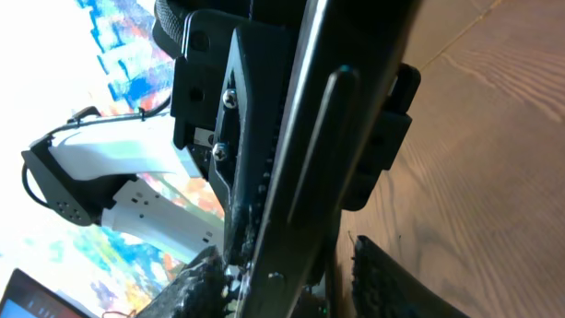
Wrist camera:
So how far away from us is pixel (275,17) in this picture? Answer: It's about 12.4cm away.
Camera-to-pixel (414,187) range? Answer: It's roughly 52.0cm from the lens.
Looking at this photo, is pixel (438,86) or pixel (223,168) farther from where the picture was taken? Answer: I'd go with pixel (438,86).
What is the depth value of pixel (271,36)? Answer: The camera is 10.9cm from pixel (271,36).
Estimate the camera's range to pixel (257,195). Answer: Estimated at 9.8cm.
